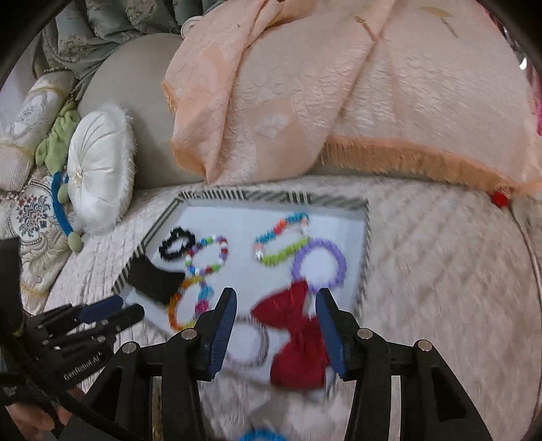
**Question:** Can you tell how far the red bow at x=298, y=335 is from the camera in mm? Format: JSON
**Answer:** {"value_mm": 170}

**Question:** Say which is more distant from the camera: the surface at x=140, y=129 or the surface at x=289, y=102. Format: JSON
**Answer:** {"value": "surface at x=140, y=129"}

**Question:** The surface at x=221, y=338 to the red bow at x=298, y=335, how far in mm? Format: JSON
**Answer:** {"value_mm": 104}

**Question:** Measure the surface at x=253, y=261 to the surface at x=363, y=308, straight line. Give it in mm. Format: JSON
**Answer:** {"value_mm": 144}

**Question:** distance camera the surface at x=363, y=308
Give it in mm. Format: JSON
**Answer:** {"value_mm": 192}

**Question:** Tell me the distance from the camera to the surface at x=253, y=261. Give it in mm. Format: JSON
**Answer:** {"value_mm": 264}

